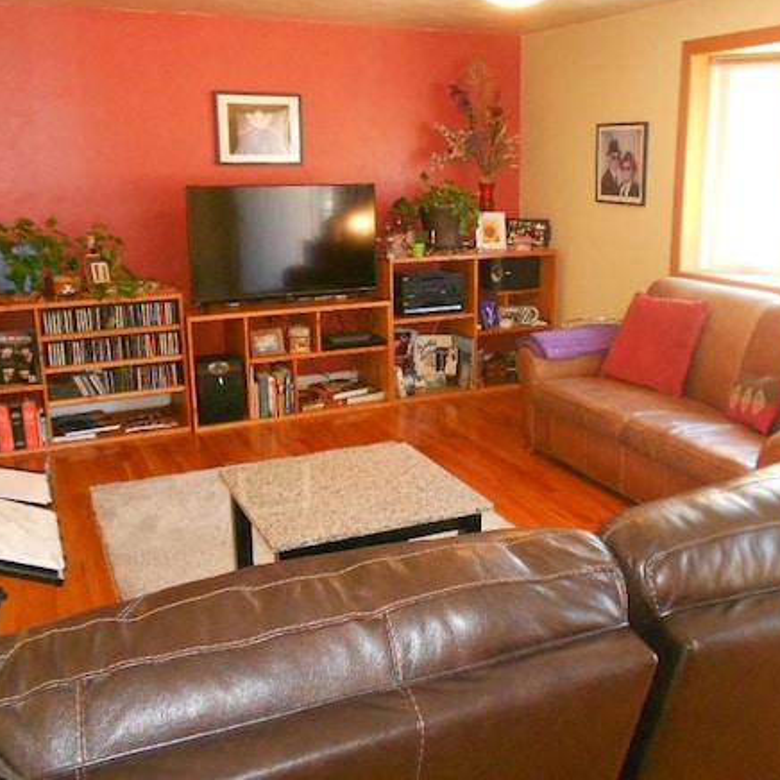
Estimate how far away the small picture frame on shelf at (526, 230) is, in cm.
585.9
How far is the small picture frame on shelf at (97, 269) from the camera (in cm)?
464.5
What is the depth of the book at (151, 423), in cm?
492.2
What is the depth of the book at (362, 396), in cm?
548.2
